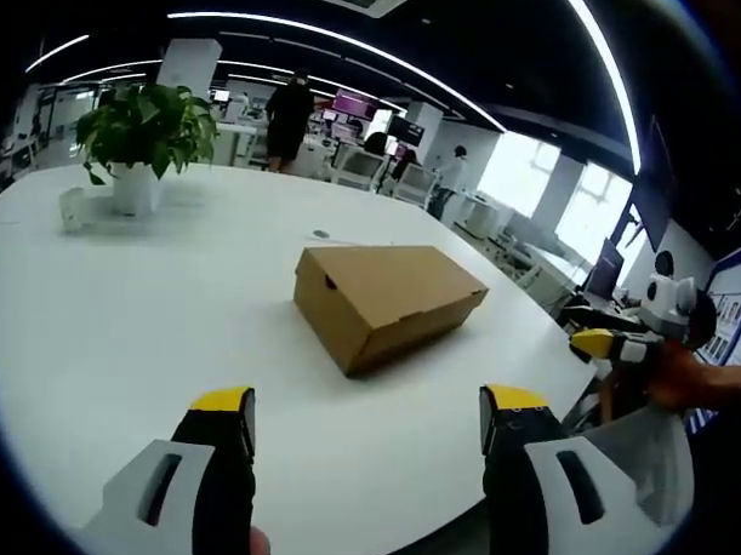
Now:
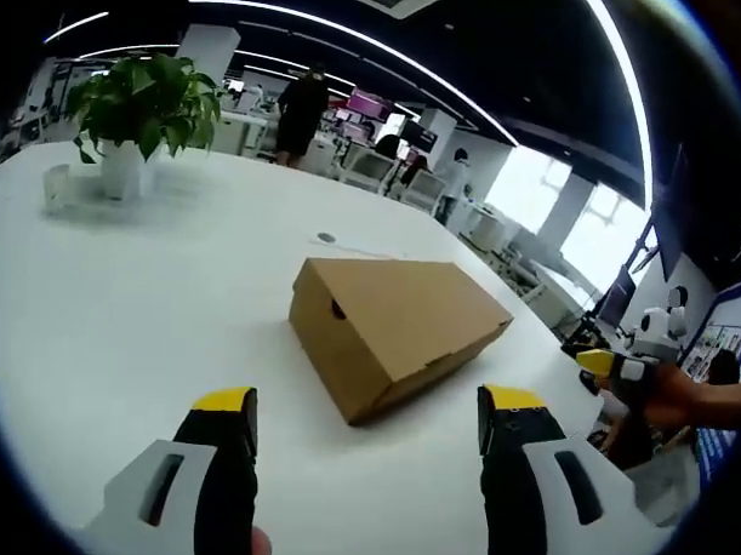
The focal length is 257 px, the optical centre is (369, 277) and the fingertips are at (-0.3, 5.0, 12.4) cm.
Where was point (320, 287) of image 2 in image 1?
[317, 269]
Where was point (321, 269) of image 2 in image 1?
[318, 255]
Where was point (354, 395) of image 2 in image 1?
[348, 349]
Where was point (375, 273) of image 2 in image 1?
[363, 256]
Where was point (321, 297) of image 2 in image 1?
[318, 276]
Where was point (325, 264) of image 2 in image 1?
[321, 252]
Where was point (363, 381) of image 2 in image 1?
[353, 334]
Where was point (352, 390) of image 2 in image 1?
[346, 345]
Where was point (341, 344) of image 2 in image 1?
[335, 310]
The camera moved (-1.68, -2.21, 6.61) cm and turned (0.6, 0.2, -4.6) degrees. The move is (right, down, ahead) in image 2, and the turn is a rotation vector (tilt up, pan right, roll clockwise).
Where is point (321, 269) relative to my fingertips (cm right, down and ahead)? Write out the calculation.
Match in image 1: (318, 255)
Lens distortion: too large to triangulate
Estimated depth: about 25.1 cm
Right of the camera = (x - centre x) * depth / focal length = (321 - 369) * 25.1 / 257 = -4.7 cm
Down from the camera = (y - centre y) * depth / focal length = (269 - 277) * 25.1 / 257 = -0.8 cm
From the fingertips = (right, down, depth) - fingertips = (-4.7, -0.8, 25.1) - (-0.3, 5.0, 12.4) = (-4.4, -5.8, 12.7) cm
Between the fingers? no
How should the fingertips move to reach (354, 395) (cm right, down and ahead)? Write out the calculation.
Match in image 1: (348, 349)
Lens distortion: too large to triangulate
Estimated depth: about 20.6 cm
Right of the camera: about -1.3 cm
Down from the camera: about 10.2 cm
From the fingertips = (right, down, depth) - fingertips = (-1.3, 10.2, 20.6) - (-0.3, 5.0, 12.4) = (-1.0, 5.2, 8.2) cm
Between the fingers? no
